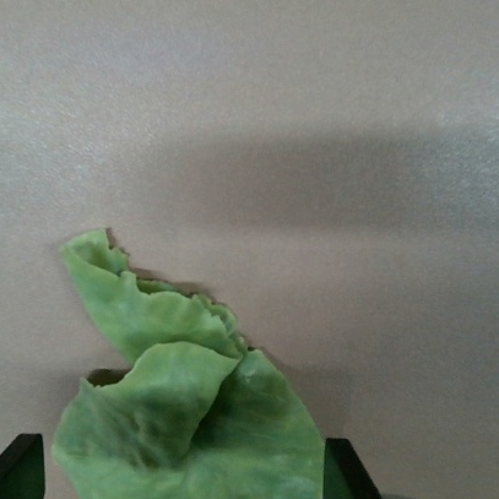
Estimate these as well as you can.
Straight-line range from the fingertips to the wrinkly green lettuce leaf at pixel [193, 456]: 16 mm.
